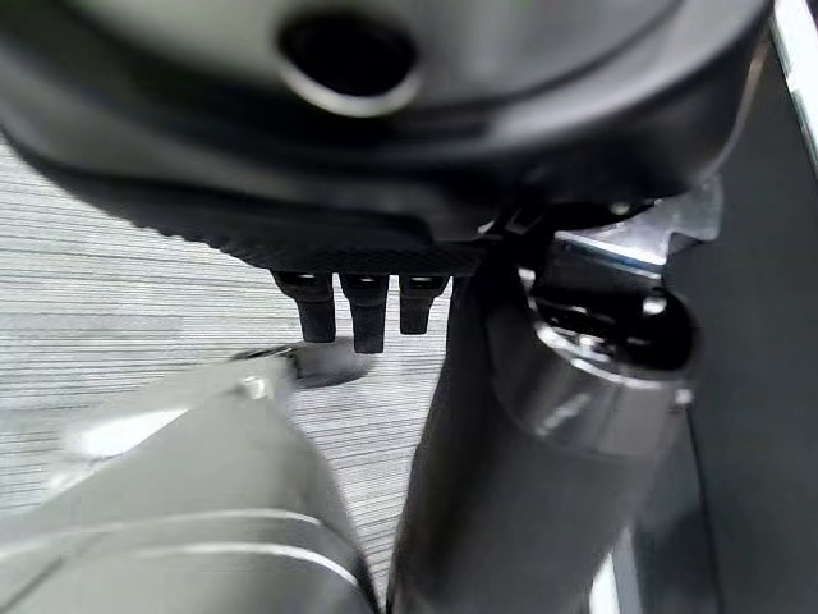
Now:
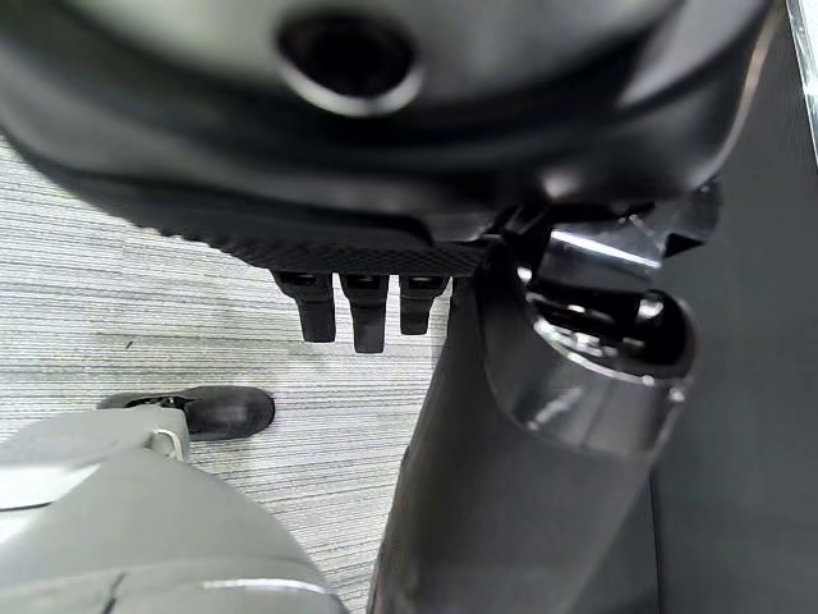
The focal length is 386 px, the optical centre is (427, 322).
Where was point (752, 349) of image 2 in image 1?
[774, 286]
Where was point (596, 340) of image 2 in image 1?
on the gripper
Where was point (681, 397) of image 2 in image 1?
on the gripper
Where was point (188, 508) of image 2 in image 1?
hidden
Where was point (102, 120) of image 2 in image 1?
on the gripper
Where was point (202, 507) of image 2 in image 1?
hidden
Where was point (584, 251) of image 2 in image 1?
moved
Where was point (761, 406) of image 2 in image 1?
[786, 330]
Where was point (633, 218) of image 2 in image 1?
on the gripper
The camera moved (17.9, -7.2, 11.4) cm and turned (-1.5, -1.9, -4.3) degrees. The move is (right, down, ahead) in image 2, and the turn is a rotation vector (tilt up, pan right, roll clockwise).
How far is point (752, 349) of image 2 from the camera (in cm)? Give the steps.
Same point in image 1: (774, 286)
Lens distortion: small
With the camera's turn undone = (774, 286) rotated by (1.5, 1.9, 4.3) degrees = (801, 302)
Parallax in x = 801 - 752 = 49 px
Pixels from centre = 801 - 427 = 374 px
Depth = (focal length * move right - pixels from centre * move ahead) / parallax = (386 * 17.9 - 374 * 11.4) / 49 = (6909.4 - 4263.6) / 49 = 2645.8 / 49 = 54.0 cm
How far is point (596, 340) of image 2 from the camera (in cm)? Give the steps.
Same point in image 1: it moves with the camera, so can't triangulate
Depth by eye ≈ 6.7 cm
